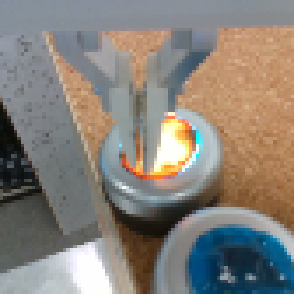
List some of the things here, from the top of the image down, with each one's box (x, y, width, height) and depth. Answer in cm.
1. silver metal container: [98, 108, 126, 116]; 17.7 cm
2. white bowl: [154, 206, 140, 88]; 15.3 cm
3. blue gel: [189, 228, 105, 66]; 14.6 cm

